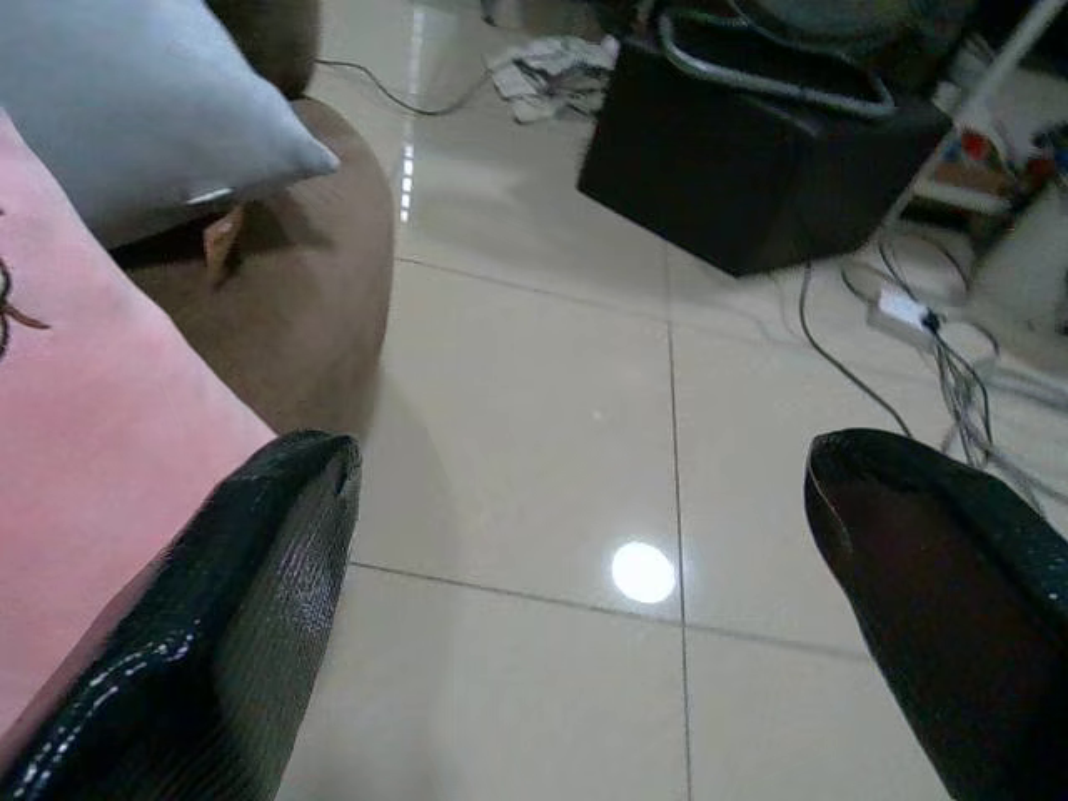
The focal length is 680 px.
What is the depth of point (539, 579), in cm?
88.4
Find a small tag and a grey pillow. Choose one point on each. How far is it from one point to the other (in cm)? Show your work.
Small tag: pixel (221, 234), depth ~ 53.8 cm
Grey pillow: pixel (136, 95), depth ~ 45.1 cm
Difference in the image plane ~ 7.4 cm
Depth difference = 53.8 - 45.1 = 8.7 cm
Straight-line distance = sqrt(difference in the image plane**2 + depth difference**2) = sqrt(7.4**2 + 8.7**2) = 11.4 cm
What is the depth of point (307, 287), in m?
0.59
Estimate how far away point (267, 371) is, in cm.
54.9
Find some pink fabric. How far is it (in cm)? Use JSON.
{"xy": [120, 429], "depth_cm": 25.5}
